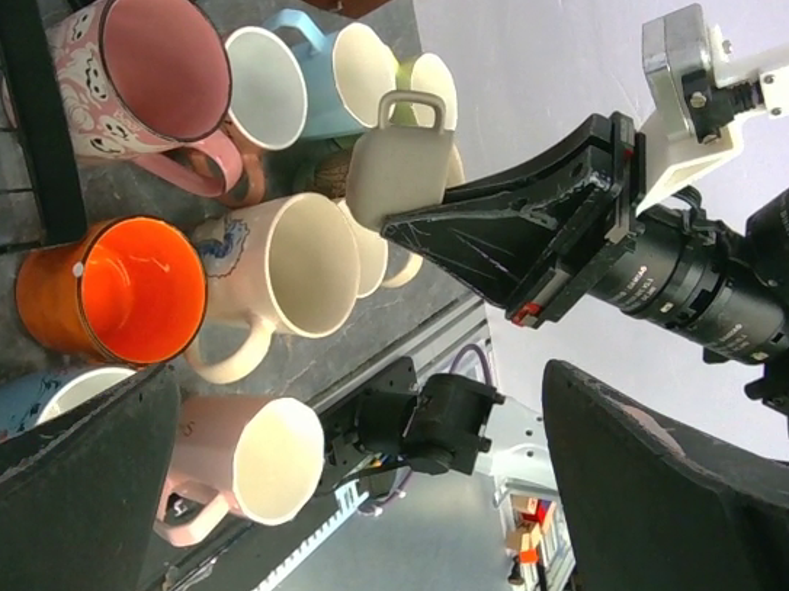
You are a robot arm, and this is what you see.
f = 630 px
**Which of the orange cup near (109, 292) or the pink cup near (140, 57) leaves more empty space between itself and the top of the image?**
the orange cup

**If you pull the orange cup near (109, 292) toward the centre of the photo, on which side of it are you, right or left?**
right

